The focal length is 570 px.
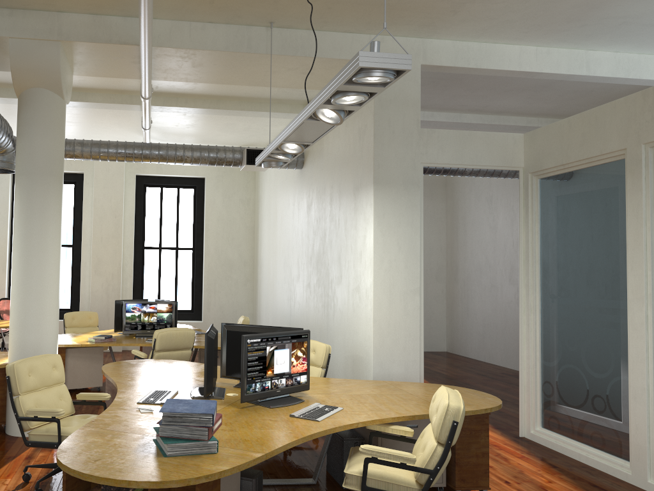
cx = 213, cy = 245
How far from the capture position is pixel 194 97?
28.5ft

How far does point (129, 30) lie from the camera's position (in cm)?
598

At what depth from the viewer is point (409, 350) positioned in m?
6.18

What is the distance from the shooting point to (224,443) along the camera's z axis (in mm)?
3391

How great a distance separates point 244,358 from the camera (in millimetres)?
4265

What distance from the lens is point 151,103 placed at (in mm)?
8667

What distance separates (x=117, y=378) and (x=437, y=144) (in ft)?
14.0

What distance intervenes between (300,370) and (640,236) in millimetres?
3177

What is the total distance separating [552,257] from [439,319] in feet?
25.7

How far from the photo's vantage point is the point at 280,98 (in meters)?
8.67

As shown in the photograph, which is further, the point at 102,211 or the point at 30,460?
the point at 102,211

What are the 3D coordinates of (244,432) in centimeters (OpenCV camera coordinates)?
(20, 120, 363)

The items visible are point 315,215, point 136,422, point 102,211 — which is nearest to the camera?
point 136,422

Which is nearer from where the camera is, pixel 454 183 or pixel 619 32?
pixel 619 32

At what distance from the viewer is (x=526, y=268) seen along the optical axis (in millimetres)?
6353

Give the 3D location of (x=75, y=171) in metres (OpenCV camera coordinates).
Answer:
(-3.09, -1.65, 12.68)

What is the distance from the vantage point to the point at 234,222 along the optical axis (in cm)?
1304

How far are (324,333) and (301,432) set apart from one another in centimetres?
423

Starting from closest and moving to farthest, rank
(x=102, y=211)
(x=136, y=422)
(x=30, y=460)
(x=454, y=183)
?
(x=136, y=422), (x=30, y=460), (x=102, y=211), (x=454, y=183)

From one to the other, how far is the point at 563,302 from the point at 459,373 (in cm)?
501

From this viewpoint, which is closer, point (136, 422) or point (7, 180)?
point (136, 422)

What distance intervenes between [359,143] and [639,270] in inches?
118

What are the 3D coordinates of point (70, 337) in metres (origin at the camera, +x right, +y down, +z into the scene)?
(-2.15, 1.39, 8.51)
